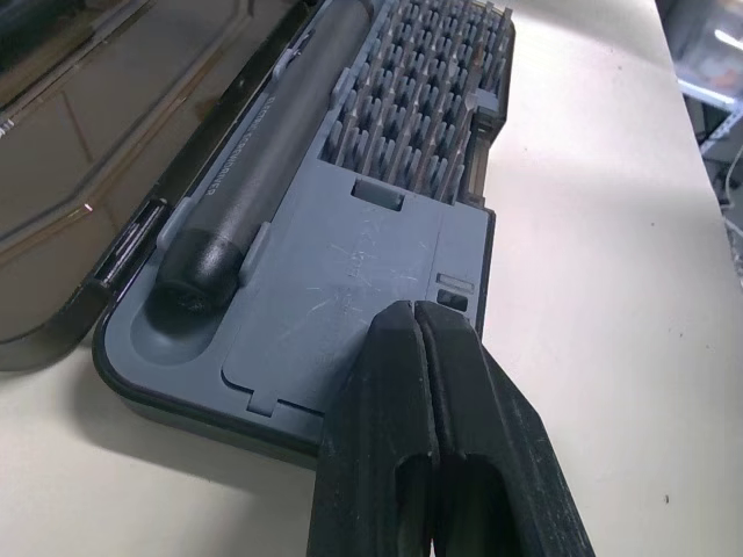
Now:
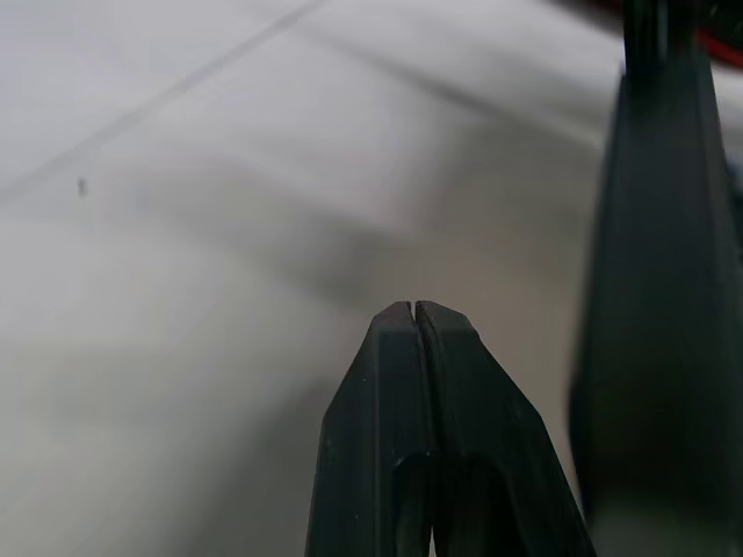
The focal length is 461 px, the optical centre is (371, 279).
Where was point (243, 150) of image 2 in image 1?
out of view
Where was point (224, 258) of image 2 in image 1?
out of view
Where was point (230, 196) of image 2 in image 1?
out of view
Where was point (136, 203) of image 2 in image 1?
out of view
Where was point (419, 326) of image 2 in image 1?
on the gripper
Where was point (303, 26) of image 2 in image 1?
out of view
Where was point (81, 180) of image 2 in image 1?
out of view
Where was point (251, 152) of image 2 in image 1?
out of view
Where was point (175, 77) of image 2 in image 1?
out of view
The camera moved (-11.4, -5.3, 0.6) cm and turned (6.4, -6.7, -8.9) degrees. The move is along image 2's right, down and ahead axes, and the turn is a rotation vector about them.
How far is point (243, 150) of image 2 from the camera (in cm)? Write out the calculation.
Same point in image 1: out of view, so can't triangulate
Estimated depth: about 16.3 cm
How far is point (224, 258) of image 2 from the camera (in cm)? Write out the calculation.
Same point in image 1: out of view, so can't triangulate
Estimated depth: about 13.3 cm
